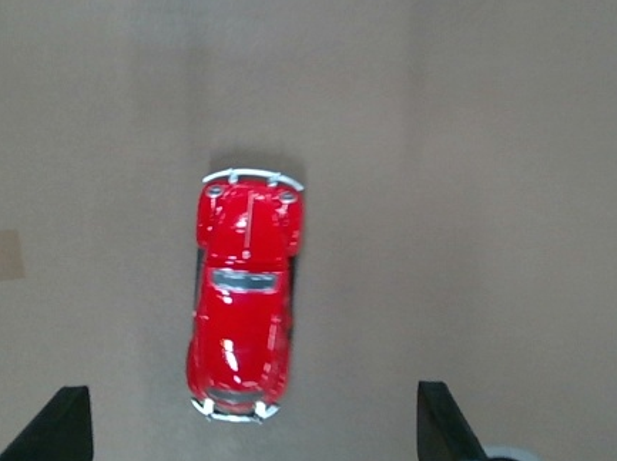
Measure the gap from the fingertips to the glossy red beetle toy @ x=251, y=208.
8.8 centimeters
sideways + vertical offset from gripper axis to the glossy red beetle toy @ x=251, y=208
0.7 centimeters to the left, 4.7 centimeters up
